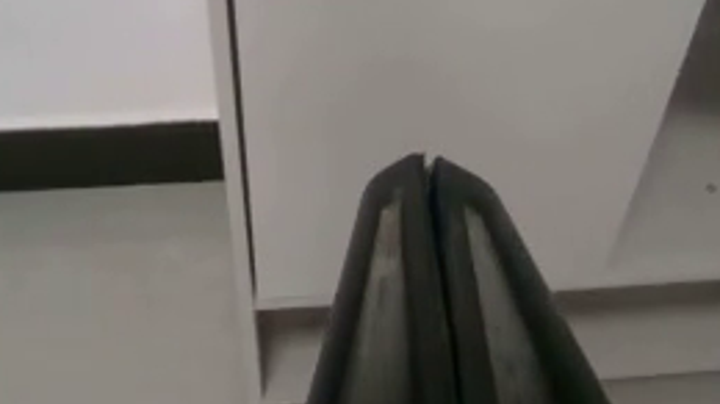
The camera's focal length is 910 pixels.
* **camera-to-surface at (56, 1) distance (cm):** 61
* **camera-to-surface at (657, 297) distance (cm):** 66
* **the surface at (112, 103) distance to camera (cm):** 67
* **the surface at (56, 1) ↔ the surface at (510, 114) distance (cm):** 34
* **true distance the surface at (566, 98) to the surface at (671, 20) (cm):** 6
